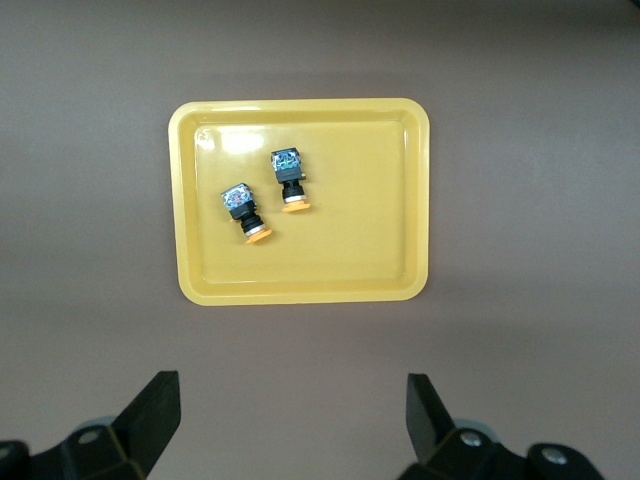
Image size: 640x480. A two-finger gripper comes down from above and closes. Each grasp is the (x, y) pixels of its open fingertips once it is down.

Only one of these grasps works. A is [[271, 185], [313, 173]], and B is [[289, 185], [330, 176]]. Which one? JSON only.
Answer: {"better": "A", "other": "finger_hits_object"}

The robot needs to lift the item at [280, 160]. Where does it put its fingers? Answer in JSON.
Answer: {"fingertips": [[272, 185], [312, 175]]}

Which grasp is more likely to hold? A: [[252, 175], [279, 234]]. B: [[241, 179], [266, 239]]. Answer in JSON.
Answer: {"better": "B", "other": "slips"}

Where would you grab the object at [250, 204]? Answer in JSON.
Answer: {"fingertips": [[230, 222], [266, 203]]}

